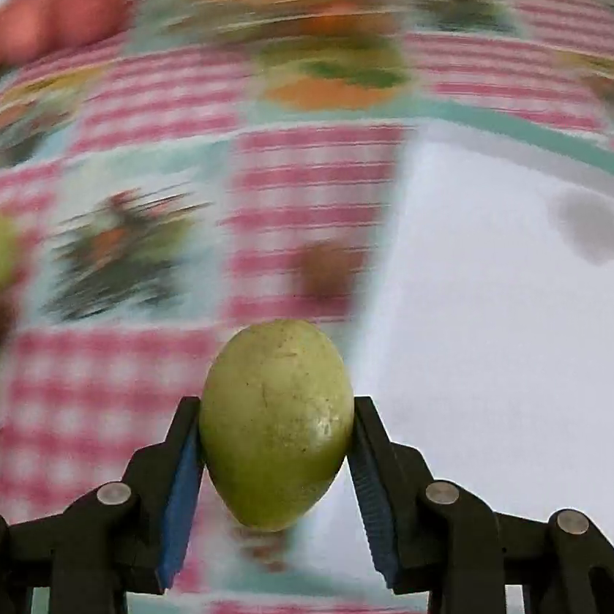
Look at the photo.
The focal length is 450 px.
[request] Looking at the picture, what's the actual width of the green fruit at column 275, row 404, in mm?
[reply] To fit around the green fruit at column 275, row 404, the fingers should spread 35 mm.
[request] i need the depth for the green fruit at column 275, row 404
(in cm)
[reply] Seen from the camera, the green fruit at column 275, row 404 lies at a depth of 9.5 cm.
